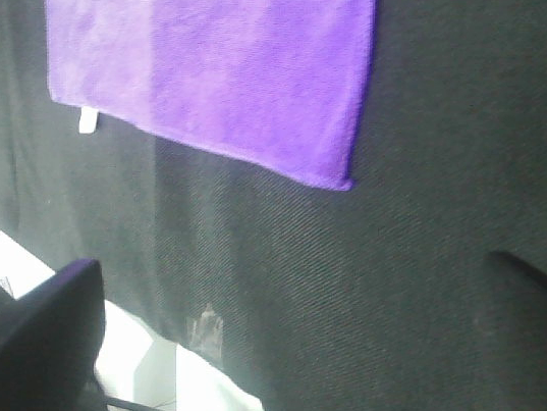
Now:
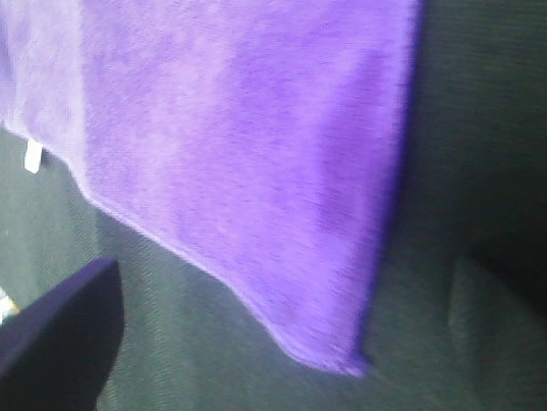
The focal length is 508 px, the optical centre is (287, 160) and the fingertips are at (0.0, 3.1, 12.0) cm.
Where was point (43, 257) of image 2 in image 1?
[89, 210]
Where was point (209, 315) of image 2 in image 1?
[244, 197]
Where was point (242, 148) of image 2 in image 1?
[272, 65]
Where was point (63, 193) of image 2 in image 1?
[116, 145]
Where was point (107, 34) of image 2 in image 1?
[172, 6]
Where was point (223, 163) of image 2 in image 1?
[258, 79]
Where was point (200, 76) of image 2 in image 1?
[244, 24]
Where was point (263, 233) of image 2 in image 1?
[286, 119]
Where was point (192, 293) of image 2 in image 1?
[231, 183]
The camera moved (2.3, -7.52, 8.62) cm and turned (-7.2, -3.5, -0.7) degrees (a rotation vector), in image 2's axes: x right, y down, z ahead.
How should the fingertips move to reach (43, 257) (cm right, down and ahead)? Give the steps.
Match in image 1: (89, 210)
Lens distortion: small
Corrected for the turn = (89, 210) rotated by (7.2, 3.5, 0.7) degrees = (125, 143)
Parallax in y = 143 - 257 = -114 px
Pixels from centre = 143 - 160 = -17 px
Depth = (focal length × move down - pixels from centre × move ahead) / parallax = (508 × (-7.52) - (-17) × 8.62) / (-114) = (-3820.16 - (-146.54)) / (-114) = -3673.62 / (-114) = 32.2 cm
Right of the camera ≈ -15.3 cm
Down from the camera ≈ 6.1 cm
From the fingertips = (right, down, depth) - fingertips = (-15.3, 6.1, 32.2) - (0.0, 3.1, 12.0) = (-15.3, 3.0, 20.2) cm
Between the fingers? no
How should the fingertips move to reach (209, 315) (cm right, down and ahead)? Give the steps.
Match in image 1: (244, 197)
Lens distortion: small
Corrected for the turn = (244, 197) rotated by (7.2, 3.5, 0.7) degrees = (275, 133)
Parallax in y = 133 - 315 = -182 px
Pixels from centre = 133 - 160 = -27 px
Depth = (focal length × move down - pixels from centre × move ahead) / parallax = (508 × (-7.52) - (-27) × 8.62) / (-182) = (-3820.16 - (-232.74)) / (-182) = -3587.42 / (-182) = 19.7 cm
Right of the camera = (x - centre x) × depth / focal length = (209 - 287) × 19.7 / 508 = -3.0 cm
Down from the camera = (y - centre y) × depth / focal length = (315 - 160) × 19.7 / 508 = 6.0 cm
From the fingertips = (right, down, depth) - fingertips = (-3.0, 6.0, 19.7) - (0.0, 3.1, 12.0) = (-3.0, 2.9, 7.7) cm
Between the fingers? no
